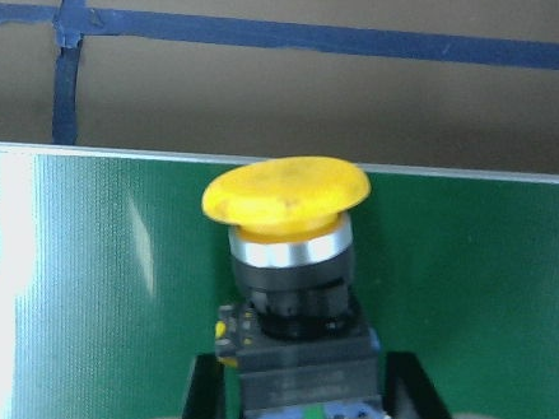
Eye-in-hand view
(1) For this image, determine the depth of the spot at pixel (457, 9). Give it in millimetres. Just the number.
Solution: 226
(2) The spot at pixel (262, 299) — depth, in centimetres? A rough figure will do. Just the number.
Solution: 14
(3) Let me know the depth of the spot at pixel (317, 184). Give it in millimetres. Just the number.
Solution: 131
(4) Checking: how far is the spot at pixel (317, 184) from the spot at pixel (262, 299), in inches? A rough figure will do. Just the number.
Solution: 1
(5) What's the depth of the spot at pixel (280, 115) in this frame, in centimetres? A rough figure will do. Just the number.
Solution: 23
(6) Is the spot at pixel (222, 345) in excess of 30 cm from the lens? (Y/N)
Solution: N
